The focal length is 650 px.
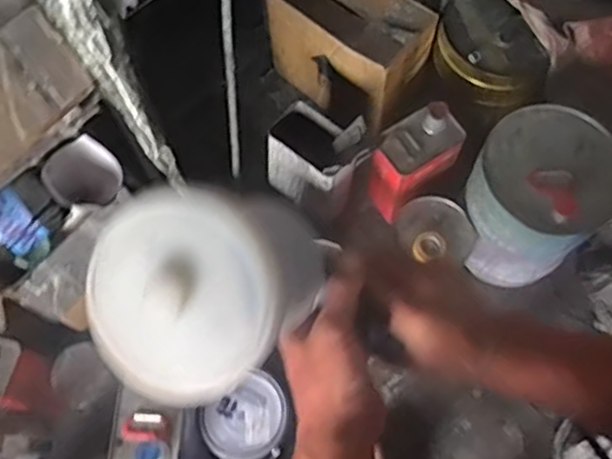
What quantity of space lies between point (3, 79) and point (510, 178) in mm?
840

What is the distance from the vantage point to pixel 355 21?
4.327 feet

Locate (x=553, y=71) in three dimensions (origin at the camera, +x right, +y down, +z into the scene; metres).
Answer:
(0.508, -0.324, 1.318)

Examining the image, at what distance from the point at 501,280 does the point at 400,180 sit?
0.348 meters

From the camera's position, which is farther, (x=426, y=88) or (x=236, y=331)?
(x=426, y=88)

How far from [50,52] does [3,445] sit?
0.714m

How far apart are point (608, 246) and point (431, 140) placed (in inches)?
18.71

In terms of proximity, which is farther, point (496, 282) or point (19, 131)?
point (496, 282)

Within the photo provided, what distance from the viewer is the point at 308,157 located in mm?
1304

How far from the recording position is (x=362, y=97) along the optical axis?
1461 mm

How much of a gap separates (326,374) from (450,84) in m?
1.119

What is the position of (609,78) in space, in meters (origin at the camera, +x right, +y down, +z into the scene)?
(0.604, -0.299, 1.272)

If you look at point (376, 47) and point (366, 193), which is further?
point (366, 193)

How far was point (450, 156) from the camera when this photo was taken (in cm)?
132.0

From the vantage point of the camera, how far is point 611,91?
50.22 inches

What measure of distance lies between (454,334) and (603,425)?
4.66 inches

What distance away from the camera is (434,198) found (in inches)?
52.05

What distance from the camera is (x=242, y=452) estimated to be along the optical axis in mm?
1154

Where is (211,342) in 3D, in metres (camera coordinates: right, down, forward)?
(-0.045, 0.054, 0.318)

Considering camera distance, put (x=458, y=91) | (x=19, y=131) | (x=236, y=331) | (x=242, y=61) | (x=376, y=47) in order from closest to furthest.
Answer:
(x=236, y=331)
(x=19, y=131)
(x=376, y=47)
(x=458, y=91)
(x=242, y=61)

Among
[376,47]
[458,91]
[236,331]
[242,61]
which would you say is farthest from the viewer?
[242,61]

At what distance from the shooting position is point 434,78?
142.0 cm

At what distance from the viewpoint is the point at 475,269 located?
4.709ft
